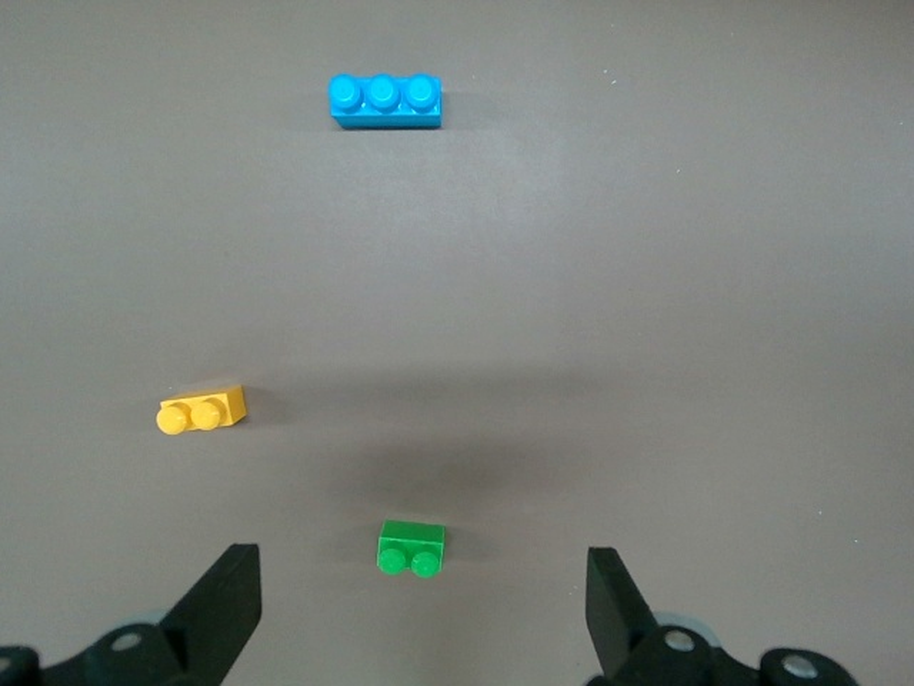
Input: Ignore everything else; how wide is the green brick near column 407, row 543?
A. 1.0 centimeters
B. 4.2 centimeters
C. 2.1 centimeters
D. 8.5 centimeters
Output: B
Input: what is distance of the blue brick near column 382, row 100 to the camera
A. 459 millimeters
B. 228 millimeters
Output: A
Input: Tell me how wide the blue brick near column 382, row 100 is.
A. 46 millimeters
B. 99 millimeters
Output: A
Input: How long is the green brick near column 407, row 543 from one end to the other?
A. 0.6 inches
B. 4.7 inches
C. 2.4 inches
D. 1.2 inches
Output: C
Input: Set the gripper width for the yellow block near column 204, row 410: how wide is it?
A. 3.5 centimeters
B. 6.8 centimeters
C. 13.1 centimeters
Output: A
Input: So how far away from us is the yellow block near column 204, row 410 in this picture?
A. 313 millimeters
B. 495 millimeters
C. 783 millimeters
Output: B
